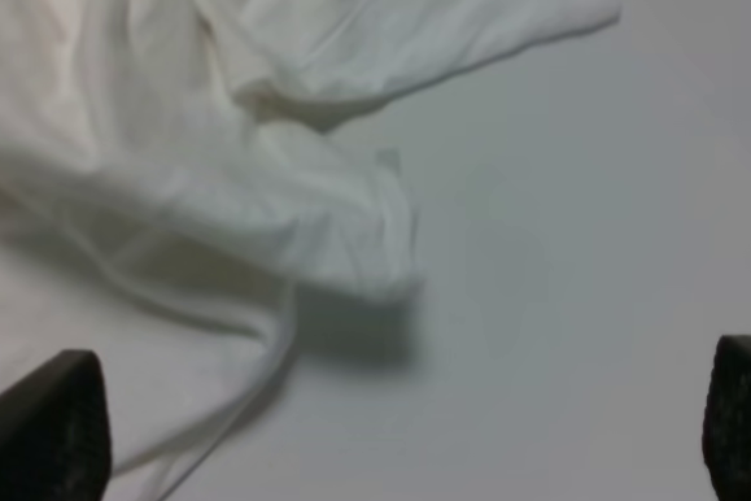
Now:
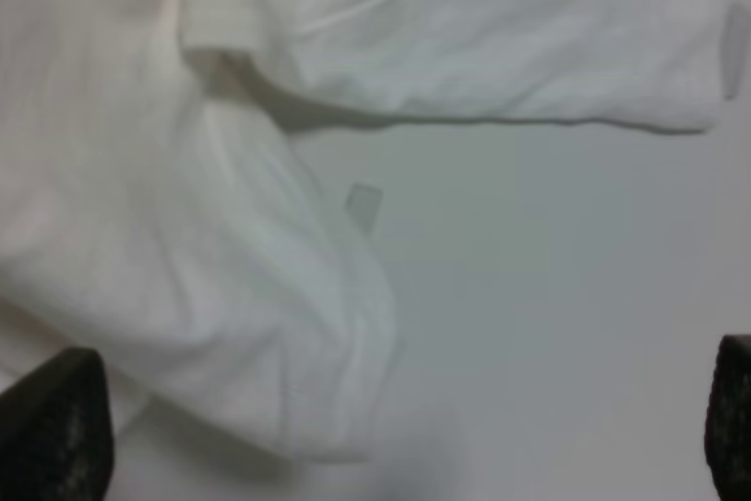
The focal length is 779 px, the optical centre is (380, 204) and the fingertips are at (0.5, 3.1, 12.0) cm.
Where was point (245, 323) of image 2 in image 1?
[308, 211]
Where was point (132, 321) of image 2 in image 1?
[241, 220]
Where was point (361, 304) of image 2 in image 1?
[384, 194]
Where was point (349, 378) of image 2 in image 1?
[388, 233]
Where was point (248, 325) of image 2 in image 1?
[310, 211]
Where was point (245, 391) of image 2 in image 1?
[326, 255]
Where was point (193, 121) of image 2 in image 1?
[253, 136]
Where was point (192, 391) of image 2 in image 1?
[295, 262]
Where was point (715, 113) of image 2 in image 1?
[617, 3]
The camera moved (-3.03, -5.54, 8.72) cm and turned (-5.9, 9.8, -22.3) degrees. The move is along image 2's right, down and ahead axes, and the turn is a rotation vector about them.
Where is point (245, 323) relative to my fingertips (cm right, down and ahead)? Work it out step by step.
Match in image 1: (308, 211)
Lens distortion: small
Without the rotation = (308, 211) rotated by (5.9, -9.8, 22.3) degrees = (191, 76)
Parallax in y = 76 - 323 = -247 px
Pixels from centre = 76 - 204 = -128 px
Depth = (focal length * move down - pixels from centre * move ahead) / parallax = (779 * (-5.54) - (-128) * 8.72) / (-247) = (-4315.66 - (-1116.16)) / (-247) = -3199.5 / (-247) = 13.0 cm
Right of the camera = (x - centre x) * depth / focal length = (245 - 380) * 13.0 / 779 = -2.3 cm
Down from the camera = (y - centre y) * depth / focal length = (323 - 204) * 13.0 / 779 = 2.0 cm
From the fingertips = (right, down, depth) - fingertips = (-2.3, 2.0, 13.0) - (0.5, 3.1, 12.0) = (-2.8, -1.1, 1.0) cm
Would the fingertips close on that exact spot? maybe
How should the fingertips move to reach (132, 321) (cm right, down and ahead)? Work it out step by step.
Match in image 1: (241, 220)
Lens distortion: small
Without the rotation = (241, 220) rotated by (5.9, -9.8, 22.3) degrees = (120, 57)
Parallax in y = 57 - 321 = -264 px
Pixels from centre = 57 - 204 = -147 px
Depth = (focal length * move down - pixels from centre * move ahead) / parallax = (779 * (-5.54) - (-147) * 8.72) / (-264) = (-4315.66 - (-1281.84)) / (-264) = -3033.82 / (-264) = 11.5 cm
Right of the camera = (x - centre x) * depth / focal length = (132 - 380) * 11.5 / 779 = -3.7 cm
Down from the camera = (y - centre y) * depth / focal length = (321 - 204) * 11.5 / 779 = 1.7 cm
From the fingertips = (right, down, depth) - fingertips = (-3.7, 1.7, 11.5) - (0.5, 3.1, 12.0) = (-4.2, -1.4, -0.5) cm
Would the fingertips close on that exact spot? maybe
